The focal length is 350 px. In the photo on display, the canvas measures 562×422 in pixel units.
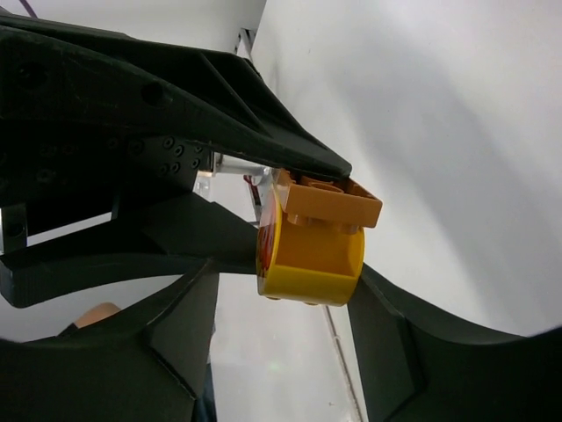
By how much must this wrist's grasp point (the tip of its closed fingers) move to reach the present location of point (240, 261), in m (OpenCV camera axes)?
(-0.018, -0.001, 0.006)

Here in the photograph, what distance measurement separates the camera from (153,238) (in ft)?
0.490

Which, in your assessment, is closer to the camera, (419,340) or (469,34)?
(419,340)

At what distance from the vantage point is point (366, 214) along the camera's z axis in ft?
0.362

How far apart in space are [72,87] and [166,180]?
80 millimetres

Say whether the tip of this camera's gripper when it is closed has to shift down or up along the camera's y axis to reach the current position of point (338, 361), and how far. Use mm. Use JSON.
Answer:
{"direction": "down", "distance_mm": 138}

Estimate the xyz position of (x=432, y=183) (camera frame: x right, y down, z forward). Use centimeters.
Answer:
(11.4, -2.5, 27.0)

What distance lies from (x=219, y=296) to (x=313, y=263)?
2.544 ft

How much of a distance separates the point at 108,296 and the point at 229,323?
3.203ft

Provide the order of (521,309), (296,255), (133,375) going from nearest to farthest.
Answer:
(133,375) < (296,255) < (521,309)

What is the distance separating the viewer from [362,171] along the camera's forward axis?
13.80 inches

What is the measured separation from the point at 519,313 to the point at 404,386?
17.5cm

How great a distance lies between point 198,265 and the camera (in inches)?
5.18

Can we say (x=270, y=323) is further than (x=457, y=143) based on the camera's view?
Yes

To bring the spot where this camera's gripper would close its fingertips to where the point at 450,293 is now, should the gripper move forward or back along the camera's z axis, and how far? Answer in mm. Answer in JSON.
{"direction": "forward", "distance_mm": 104}

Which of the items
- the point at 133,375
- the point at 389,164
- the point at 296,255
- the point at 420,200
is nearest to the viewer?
the point at 133,375

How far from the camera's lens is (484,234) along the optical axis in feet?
0.752

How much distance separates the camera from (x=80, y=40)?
0.328ft

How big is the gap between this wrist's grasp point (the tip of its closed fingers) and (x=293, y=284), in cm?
3.2

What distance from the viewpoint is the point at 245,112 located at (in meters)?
0.134

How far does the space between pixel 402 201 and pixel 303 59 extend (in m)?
0.282

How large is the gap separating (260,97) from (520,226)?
174mm

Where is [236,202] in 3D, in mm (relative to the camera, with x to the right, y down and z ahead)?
(-106, -27, 725)

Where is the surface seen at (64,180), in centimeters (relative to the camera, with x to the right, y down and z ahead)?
(-8.4, -1.3, 12.8)

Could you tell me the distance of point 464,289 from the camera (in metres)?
0.241

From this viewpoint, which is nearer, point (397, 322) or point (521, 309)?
point (397, 322)

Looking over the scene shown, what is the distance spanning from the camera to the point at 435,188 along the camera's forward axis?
26.7 cm
